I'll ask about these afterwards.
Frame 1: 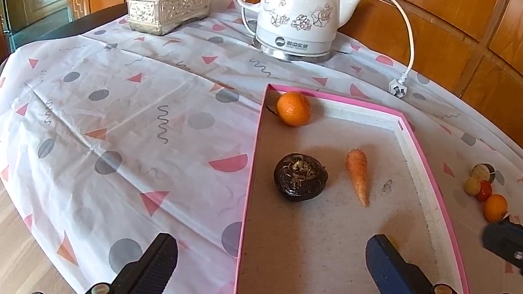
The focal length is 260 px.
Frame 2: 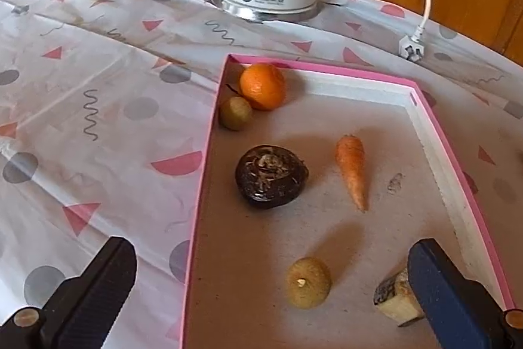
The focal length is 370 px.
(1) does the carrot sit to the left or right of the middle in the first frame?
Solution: right
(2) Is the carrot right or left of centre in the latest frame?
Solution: right
